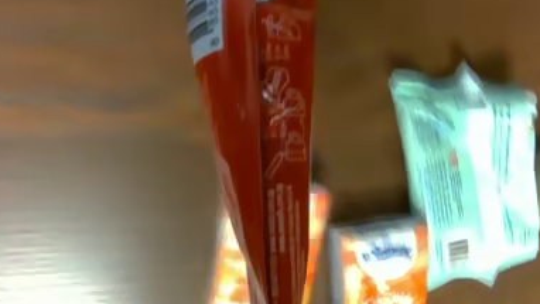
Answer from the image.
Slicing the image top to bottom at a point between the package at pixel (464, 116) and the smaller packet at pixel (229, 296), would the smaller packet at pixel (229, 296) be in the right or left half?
left
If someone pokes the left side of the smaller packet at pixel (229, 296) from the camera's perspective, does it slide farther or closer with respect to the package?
closer
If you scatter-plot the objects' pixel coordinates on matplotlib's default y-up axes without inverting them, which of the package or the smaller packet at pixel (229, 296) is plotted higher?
the smaller packet
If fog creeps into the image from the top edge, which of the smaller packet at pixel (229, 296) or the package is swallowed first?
the package
